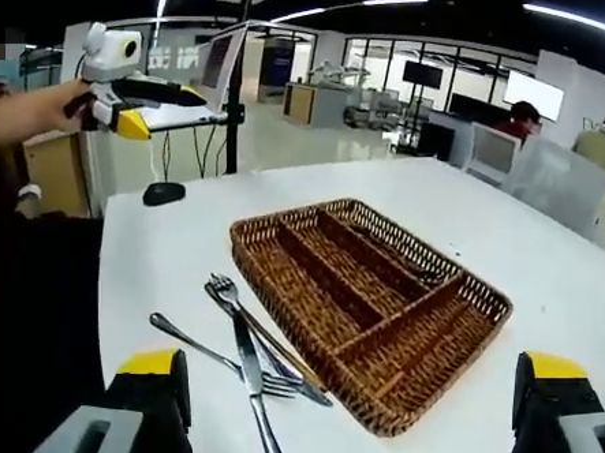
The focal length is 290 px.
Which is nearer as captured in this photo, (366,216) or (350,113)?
(366,216)

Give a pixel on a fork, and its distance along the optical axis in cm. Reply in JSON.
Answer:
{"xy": [202, 347], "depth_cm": 29.3}

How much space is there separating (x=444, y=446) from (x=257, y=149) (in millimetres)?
3932

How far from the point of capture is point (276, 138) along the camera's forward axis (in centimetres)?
437.9

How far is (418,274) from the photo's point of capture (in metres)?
0.412

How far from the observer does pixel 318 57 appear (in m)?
5.842

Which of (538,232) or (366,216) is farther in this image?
(538,232)

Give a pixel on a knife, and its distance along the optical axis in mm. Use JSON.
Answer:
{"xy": [261, 408], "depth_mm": 235}

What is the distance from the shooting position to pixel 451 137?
3.993 m

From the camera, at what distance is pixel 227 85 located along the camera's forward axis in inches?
25.74

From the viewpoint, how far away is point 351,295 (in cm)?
34.2

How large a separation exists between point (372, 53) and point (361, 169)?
19.509ft

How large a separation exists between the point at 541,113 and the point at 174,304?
339.3cm

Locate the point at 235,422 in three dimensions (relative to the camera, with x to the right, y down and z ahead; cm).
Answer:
(-6.9, 17.9, 21.7)

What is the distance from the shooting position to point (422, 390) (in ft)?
0.829

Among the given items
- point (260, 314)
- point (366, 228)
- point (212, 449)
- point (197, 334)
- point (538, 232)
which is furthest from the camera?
point (538, 232)

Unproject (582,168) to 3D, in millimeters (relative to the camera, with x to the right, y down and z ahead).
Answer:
(1110, -245, 729)

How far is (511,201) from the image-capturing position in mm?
814

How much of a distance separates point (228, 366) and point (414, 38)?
653.5cm
